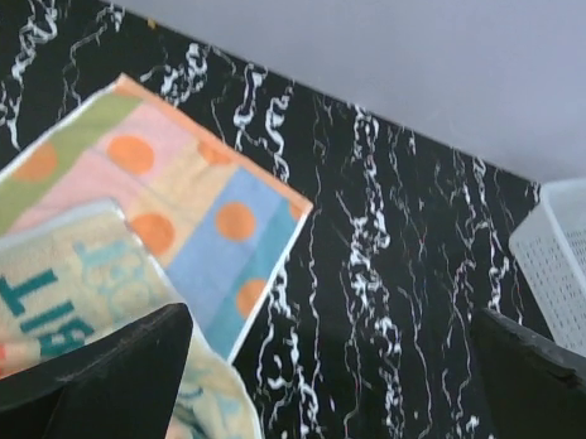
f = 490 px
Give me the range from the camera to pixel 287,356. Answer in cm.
47.5 cm
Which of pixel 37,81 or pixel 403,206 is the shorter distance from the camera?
pixel 37,81
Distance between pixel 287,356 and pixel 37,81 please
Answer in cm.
35.6 cm
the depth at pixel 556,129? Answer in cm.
70.7 cm
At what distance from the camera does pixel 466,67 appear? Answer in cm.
62.4 cm
